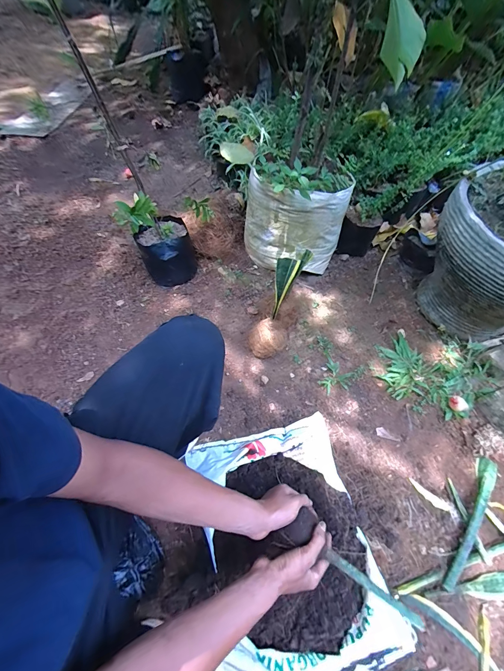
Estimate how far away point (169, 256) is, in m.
0.87
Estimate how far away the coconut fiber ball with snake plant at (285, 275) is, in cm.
79.7
